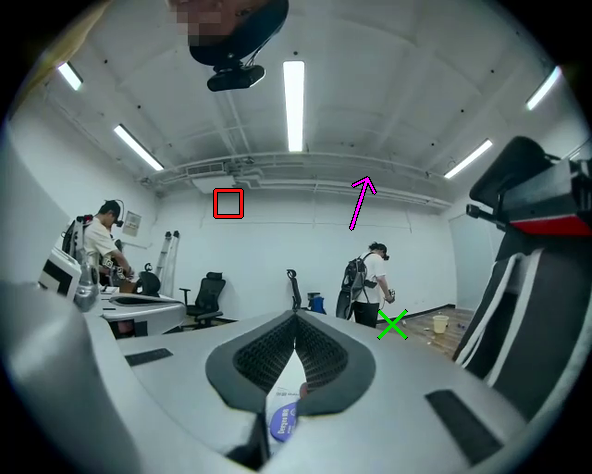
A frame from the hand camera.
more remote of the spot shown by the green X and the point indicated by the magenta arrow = The point indicated by the magenta arrow.
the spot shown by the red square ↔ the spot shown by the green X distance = 4.4 m.
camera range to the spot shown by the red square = 2.9 m.
